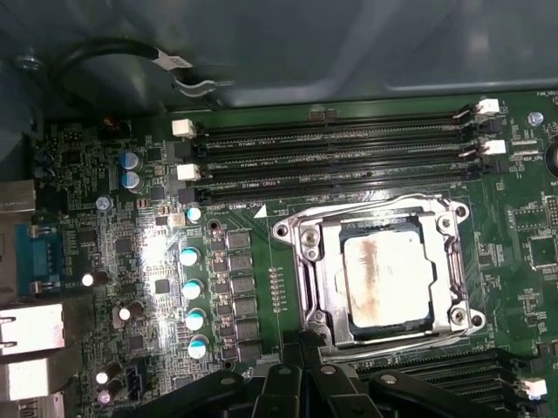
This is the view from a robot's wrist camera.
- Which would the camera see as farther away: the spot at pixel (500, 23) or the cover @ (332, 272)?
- The cover @ (332, 272)
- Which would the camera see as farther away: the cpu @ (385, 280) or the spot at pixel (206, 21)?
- The cpu @ (385, 280)
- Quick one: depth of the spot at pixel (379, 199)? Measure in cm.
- Approx. 17.4 cm
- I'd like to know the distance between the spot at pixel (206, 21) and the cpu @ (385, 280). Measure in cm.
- Approx. 13.2 cm
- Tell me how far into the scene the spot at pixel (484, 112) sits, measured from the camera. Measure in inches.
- Approx. 6.6 in
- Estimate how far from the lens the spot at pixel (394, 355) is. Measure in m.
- Approx. 0.169 m
